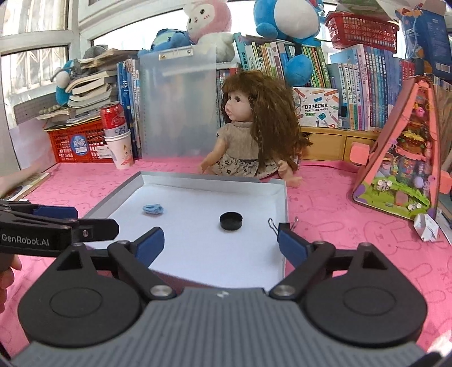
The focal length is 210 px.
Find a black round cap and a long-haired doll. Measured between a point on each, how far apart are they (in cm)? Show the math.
Black round cap: pixel (231, 221), depth ≈ 30.5 cm
Long-haired doll: pixel (259, 140), depth ≈ 41.0 cm
Difference across the image ≈ 15.1 cm
Depth difference = 41.0 - 30.5 = 10.5 cm
Distance = √(difference across the image² + depth difference²) = √(15.1² + 10.5²) = 18.4 cm
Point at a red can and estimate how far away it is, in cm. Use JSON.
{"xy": [112, 113], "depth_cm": 46.3}
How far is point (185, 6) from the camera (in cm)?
54.1
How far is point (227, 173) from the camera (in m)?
0.456
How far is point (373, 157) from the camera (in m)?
0.305
